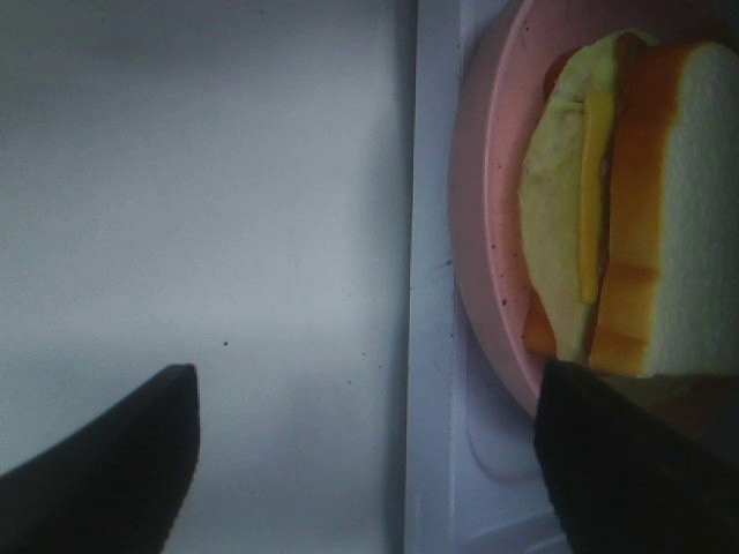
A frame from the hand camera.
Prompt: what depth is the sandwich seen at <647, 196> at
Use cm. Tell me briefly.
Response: The sandwich seen at <647, 196> is at a depth of 22.3 centimeters.

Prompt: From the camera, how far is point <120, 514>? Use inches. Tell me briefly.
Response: The estimated depth of point <120, 514> from the camera is 3.3 inches.

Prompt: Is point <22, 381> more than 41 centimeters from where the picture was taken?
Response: Nope.

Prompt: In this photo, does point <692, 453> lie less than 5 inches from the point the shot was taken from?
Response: Yep.

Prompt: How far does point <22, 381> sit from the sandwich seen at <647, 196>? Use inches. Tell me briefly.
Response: The estimated distance from point <22, 381> to the sandwich seen at <647, 196> is 9.0 inches.

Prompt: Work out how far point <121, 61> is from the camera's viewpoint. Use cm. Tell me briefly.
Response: Point <121, 61> sits 20.1 centimeters from the camera.

